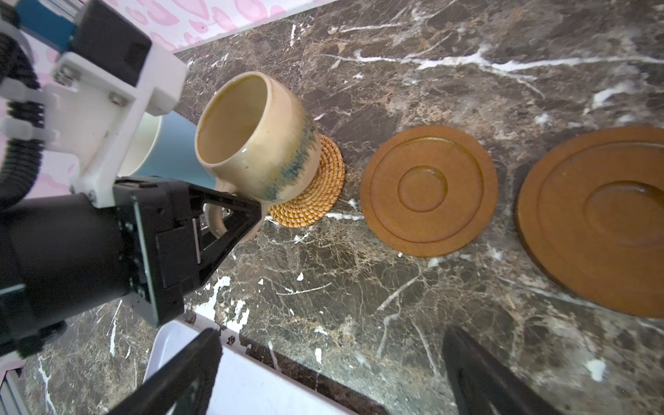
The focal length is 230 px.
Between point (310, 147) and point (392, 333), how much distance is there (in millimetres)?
160

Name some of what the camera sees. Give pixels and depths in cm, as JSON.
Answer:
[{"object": "light blue cup", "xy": [172, 151], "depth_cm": 23.3}, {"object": "orange-tan rattan coaster", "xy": [315, 201], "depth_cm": 25.1}]

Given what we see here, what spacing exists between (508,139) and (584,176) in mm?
53

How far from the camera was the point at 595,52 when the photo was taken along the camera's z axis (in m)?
0.178

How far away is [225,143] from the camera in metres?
0.226

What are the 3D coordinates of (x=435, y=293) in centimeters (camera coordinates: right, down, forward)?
(8.4, 6.4, 18.5)

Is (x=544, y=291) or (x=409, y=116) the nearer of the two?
(x=544, y=291)

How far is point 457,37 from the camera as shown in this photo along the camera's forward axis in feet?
0.757

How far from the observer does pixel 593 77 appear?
0.174 metres

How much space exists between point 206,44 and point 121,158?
1.523 ft

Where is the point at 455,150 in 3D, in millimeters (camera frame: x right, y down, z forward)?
(105, -45, 195)

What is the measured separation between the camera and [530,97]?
18.9 cm

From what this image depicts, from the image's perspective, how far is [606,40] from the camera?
0.579ft

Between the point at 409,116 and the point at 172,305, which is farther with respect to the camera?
the point at 409,116

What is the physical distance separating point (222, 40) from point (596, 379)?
24.02 inches

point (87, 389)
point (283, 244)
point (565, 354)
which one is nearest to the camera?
point (565, 354)

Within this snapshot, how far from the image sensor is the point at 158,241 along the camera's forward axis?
0.368 feet

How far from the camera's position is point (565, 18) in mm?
192
